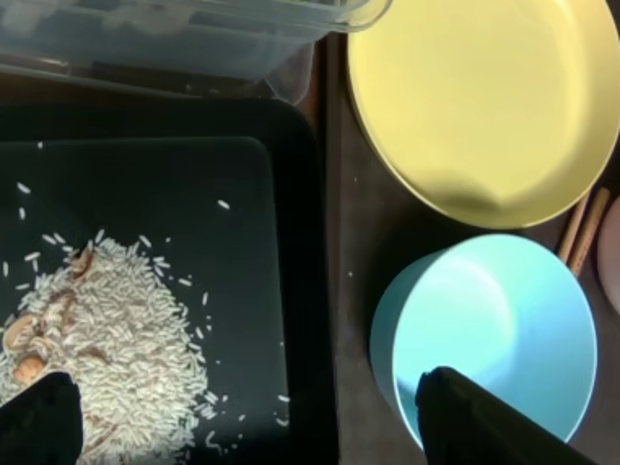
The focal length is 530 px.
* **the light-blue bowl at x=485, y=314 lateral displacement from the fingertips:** 13.5 centimeters right
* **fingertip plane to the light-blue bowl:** 16.8 centimeters
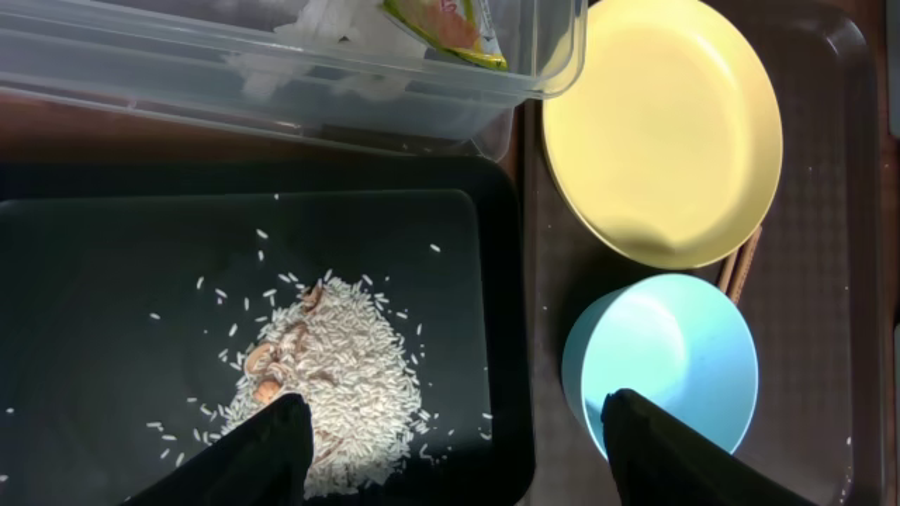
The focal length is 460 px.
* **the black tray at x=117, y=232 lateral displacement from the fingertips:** 16.9 centimeters left
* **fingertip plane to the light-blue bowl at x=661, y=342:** 16.8 centimeters
